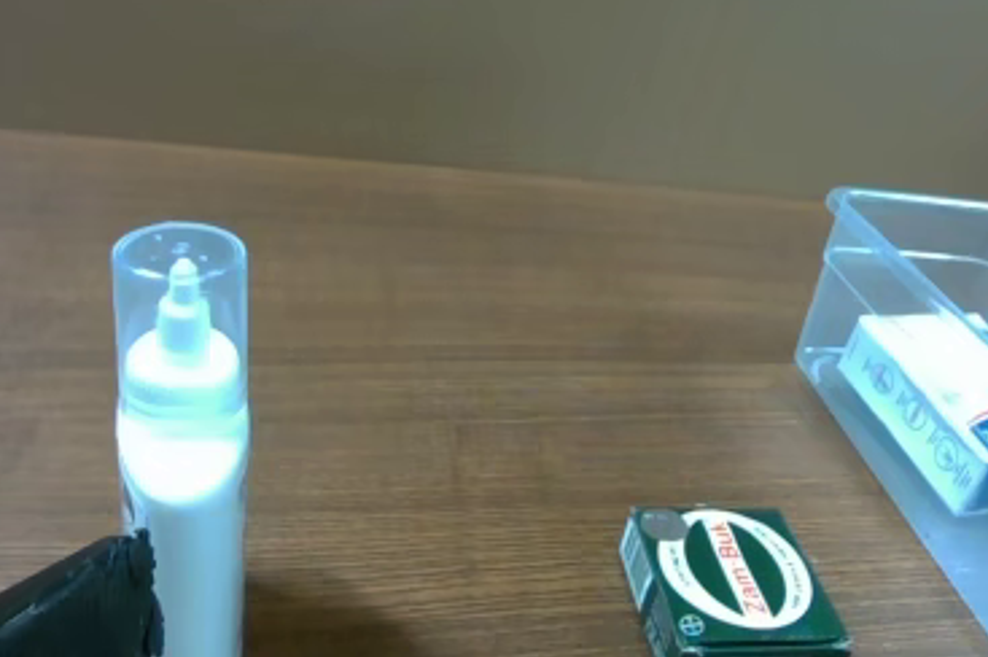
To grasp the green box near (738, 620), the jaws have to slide right.
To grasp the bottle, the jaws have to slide left.
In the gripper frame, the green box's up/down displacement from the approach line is 15.6 cm down.
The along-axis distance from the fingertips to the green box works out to 13.6 cm.
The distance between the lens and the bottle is 20.0 cm.
